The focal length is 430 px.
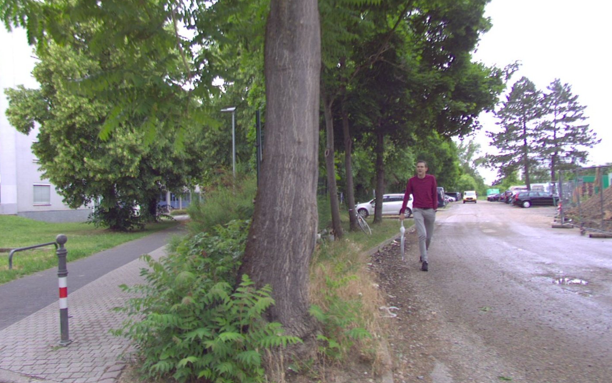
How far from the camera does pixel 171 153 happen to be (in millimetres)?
18396

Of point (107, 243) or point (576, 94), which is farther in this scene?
point (576, 94)

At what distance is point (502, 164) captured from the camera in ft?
232

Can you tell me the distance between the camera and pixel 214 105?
14.1ft

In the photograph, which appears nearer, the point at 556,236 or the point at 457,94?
the point at 556,236

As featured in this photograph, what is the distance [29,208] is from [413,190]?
98.7ft

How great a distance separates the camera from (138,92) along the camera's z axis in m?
4.03

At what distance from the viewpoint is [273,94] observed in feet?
11.6

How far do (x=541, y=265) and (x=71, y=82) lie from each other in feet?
28.0

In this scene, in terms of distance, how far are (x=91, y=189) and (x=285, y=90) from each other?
1597 centimetres

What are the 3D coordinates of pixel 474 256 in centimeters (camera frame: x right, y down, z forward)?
(360, 136, 977)

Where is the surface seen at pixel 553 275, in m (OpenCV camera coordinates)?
(4.04, 1.35, 7.56)

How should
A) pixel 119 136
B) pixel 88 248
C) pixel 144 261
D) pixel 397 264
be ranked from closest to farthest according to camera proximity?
pixel 397 264, pixel 144 261, pixel 88 248, pixel 119 136

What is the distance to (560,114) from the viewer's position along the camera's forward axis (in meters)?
60.9

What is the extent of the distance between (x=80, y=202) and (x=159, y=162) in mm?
3857

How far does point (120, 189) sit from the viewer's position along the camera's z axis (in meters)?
16.9

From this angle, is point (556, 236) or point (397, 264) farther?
point (556, 236)

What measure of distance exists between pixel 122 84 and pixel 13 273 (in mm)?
5840

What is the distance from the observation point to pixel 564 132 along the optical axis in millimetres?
63019

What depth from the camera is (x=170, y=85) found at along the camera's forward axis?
12.7 feet

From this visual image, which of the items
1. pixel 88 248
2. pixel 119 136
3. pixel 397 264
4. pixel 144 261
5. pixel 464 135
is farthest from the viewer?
pixel 464 135

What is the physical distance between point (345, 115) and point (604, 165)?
7221 mm

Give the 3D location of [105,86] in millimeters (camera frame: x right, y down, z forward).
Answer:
(-2027, -1033, 4186)
